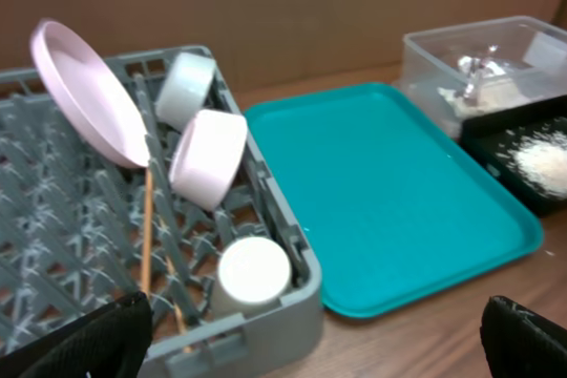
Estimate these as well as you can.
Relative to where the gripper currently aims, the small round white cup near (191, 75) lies 16.7 centimetres left and 1.1 centimetres up.
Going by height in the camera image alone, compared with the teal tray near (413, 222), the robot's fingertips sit lower.
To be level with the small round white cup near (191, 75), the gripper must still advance 39.9 centimetres.
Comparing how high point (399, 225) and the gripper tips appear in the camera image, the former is higher.
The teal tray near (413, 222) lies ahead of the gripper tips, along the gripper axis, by 30.7 centimetres.
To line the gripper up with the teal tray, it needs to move 12.3 centimetres right.
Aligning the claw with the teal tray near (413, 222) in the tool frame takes 12.3 centimetres right and 15.9 centimetres down.
